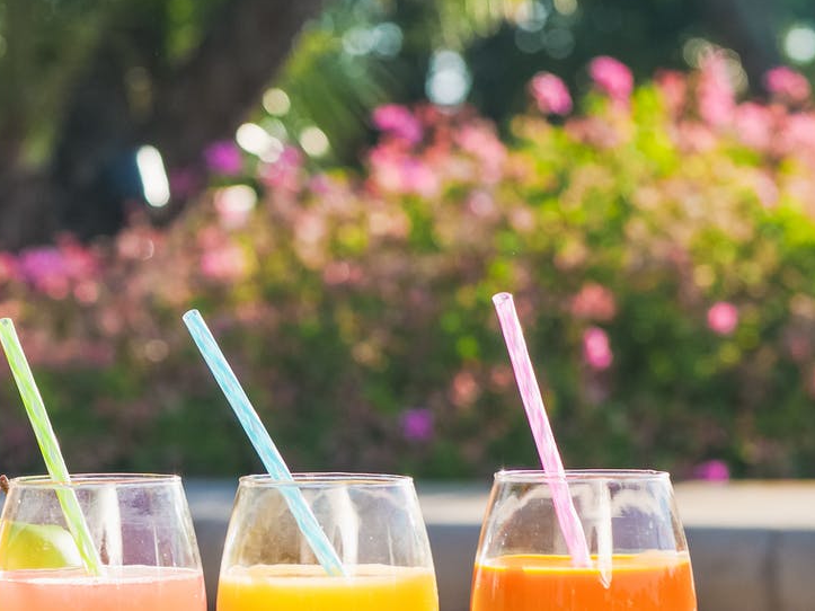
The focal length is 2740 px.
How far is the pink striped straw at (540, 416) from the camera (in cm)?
105.4
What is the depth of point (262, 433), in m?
1.075
